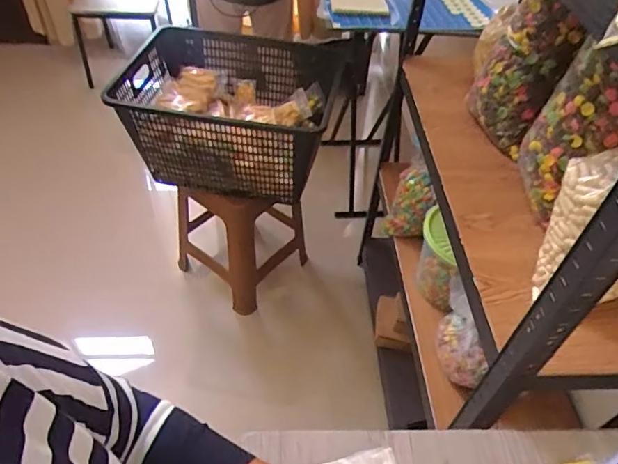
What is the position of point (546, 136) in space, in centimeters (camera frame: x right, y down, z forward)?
(40.4, -16.1, 82.3)

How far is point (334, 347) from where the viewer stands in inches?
73.94

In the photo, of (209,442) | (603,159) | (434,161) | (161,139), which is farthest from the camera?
(161,139)

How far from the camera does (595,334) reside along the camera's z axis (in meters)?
0.726

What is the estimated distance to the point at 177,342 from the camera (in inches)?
80.59

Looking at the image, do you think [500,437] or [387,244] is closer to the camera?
[500,437]

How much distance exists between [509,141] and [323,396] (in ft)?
4.107

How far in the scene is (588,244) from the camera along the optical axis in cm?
50.3

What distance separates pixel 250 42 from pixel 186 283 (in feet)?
3.338

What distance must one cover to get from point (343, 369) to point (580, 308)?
4.599 ft

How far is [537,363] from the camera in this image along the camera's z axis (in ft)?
2.139

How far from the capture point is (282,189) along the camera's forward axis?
4.442 ft

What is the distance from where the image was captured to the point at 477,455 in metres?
0.694

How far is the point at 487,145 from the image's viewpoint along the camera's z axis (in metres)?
1.061

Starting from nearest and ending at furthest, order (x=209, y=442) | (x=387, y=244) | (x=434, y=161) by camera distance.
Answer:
1. (x=209, y=442)
2. (x=434, y=161)
3. (x=387, y=244)

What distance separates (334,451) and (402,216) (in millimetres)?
731

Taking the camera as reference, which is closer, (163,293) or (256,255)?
(256,255)

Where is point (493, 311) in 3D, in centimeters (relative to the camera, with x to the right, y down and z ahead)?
(29.2, 12.5, 76.8)

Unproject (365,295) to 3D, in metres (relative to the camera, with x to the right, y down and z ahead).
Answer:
(0.210, 0.239, 1.820)

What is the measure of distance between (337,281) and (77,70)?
169.6cm

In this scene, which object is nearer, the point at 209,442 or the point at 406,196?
the point at 209,442

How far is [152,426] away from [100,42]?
7.746 feet

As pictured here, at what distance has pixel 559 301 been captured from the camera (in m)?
0.566
